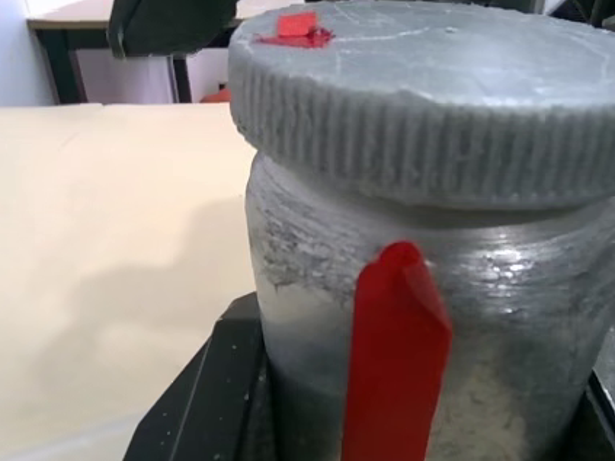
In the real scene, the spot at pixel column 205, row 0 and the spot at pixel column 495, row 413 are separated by 4 inches, point to point.
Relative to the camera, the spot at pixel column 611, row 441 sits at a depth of 2 inches.
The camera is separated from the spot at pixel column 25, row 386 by 11 inches.
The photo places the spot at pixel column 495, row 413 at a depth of 2 inches.
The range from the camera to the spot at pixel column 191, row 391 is 3 inches.
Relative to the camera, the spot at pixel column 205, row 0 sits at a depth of 5 inches.
